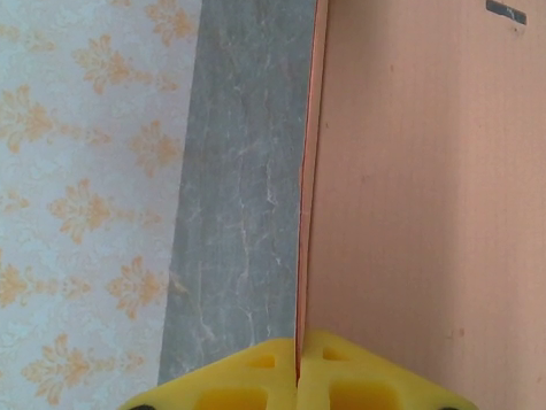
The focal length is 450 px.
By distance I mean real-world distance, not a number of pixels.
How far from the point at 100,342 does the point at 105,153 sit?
181 millimetres

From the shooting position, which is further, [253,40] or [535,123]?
[253,40]

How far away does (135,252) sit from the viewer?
1.509ft

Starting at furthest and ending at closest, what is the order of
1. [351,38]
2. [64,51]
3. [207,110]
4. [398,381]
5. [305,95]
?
[207,110]
[64,51]
[305,95]
[351,38]
[398,381]

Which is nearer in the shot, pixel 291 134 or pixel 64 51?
pixel 291 134

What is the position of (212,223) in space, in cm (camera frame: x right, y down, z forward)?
(-5.7, 1.7, 43.3)

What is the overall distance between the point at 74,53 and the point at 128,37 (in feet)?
0.195

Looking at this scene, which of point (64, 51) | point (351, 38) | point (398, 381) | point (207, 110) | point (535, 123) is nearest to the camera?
point (398, 381)

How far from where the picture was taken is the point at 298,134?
1.171 feet

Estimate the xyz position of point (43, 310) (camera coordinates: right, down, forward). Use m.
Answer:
(-0.202, 0.093, 0.406)

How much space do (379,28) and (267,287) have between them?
261mm

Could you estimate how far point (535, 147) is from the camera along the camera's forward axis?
0.508 ft

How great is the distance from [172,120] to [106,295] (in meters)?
0.192

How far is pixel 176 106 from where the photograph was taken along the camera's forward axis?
49.1 cm

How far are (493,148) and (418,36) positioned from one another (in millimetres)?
45

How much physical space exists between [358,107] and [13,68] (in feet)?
1.237

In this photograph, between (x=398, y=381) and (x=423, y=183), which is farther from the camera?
(x=423, y=183)

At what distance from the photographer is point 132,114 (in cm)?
46.0

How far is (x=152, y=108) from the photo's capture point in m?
0.474

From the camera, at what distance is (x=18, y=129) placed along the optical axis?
39.5cm

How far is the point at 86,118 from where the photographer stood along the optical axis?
43.2 centimetres

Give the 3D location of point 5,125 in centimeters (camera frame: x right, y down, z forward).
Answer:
(-22.7, -6.8, 38.8)

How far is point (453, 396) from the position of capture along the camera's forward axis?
0.066 m
